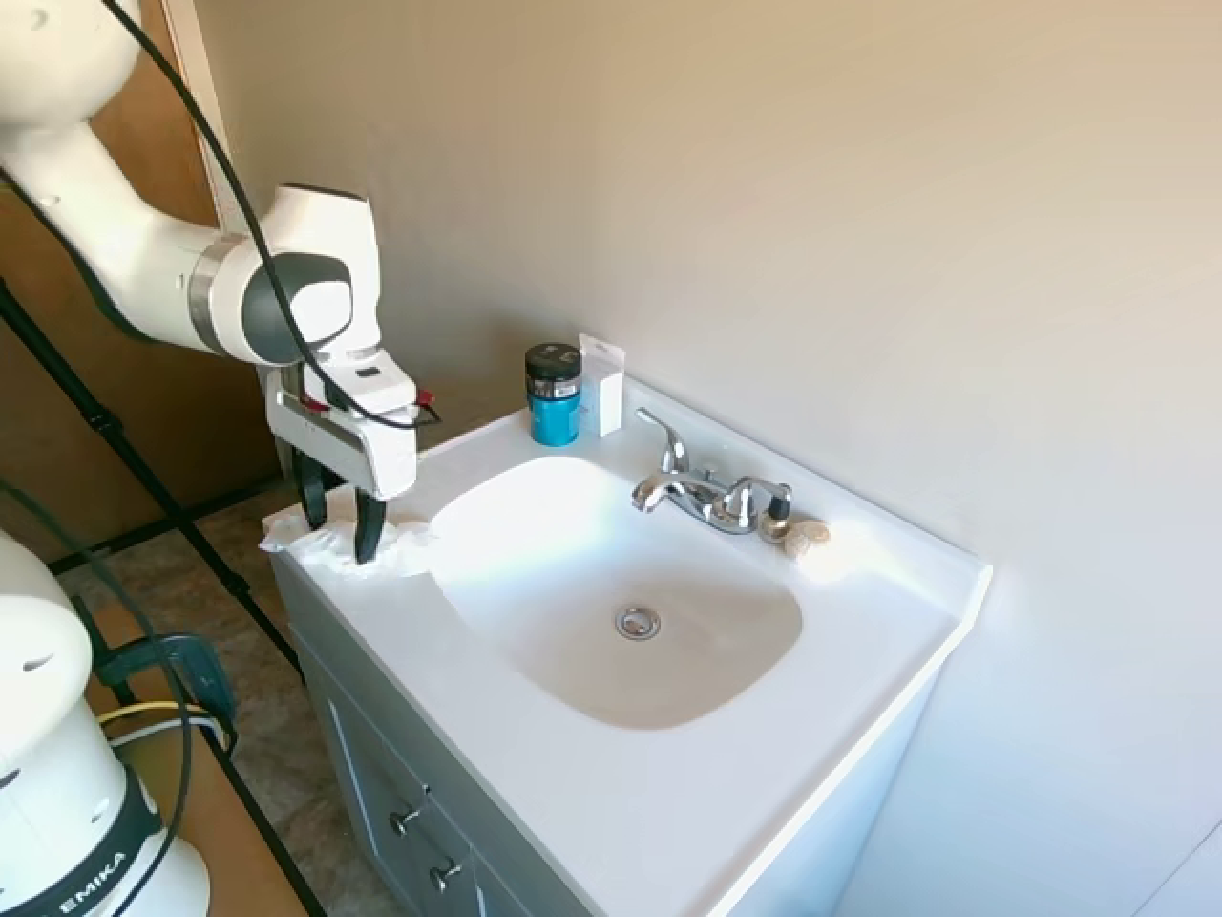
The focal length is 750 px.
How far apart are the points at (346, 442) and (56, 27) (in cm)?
37.4
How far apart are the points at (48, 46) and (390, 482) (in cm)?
38.1
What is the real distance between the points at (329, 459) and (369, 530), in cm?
7.7
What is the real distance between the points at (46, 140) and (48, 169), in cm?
4.4
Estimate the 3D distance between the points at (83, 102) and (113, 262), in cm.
18.4
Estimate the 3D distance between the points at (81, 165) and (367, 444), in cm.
27.3
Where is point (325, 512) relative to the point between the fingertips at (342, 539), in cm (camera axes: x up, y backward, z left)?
2.6, -2.0, 2.5
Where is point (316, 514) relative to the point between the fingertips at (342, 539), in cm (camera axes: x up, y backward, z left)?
2.5, -1.2, 3.2
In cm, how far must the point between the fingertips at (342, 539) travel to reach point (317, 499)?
5.0
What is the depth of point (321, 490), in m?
0.779
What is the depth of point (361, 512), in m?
0.709
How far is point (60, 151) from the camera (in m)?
0.476
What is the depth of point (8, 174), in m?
0.476
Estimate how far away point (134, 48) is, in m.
0.397
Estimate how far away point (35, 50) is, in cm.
35.7
